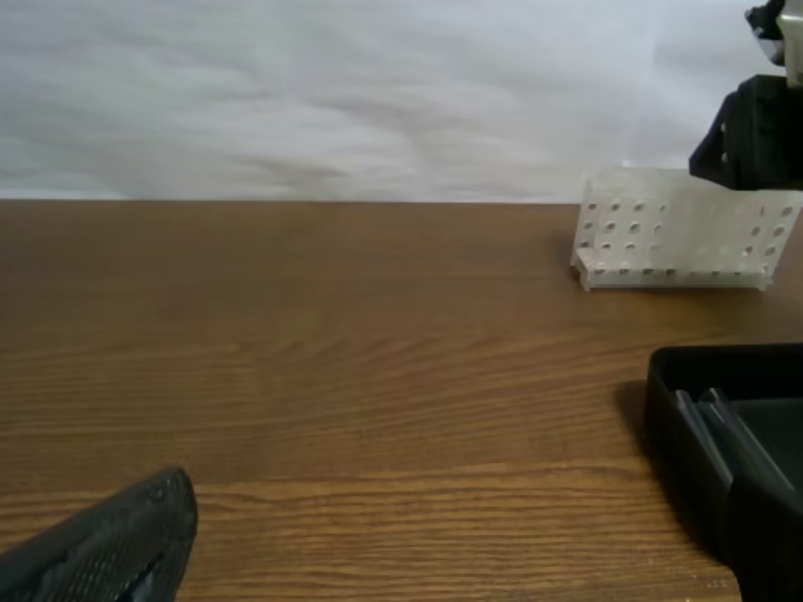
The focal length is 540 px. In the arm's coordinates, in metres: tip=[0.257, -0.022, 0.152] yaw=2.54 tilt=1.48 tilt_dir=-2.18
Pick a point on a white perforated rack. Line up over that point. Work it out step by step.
White perforated rack: pixel (673, 231)
Going straight down, the gripper lands: below the picture
Offset right in the picture ≈ 0.181 m
Offset up in the picture ≈ 0.366 m
Picture right, in the arm's axes = (cos(yaw), sin(yaw)) = (cos(2.54), sin(2.54)) = (-0.824, 0.566)
Picture up, in the arm's axes = (-sin(yaw), cos(yaw)) = (-0.566, -0.824)
Move = offset right × picture right + offset up × picture up = 0.181 × (-0.824, 0.566) + 0.366 × (-0.566, -0.824) = (-0.356, -0.199) m
Target = tip + move = (0.257, -0.022) + (-0.356, -0.199) = (-0.099, -0.221) m
Distance to move = √((-0.356)² + (-0.199)²) = 0.408 m
Lined up before moving (within 0.02 m)? 0.408 ≥ 0.02, so no
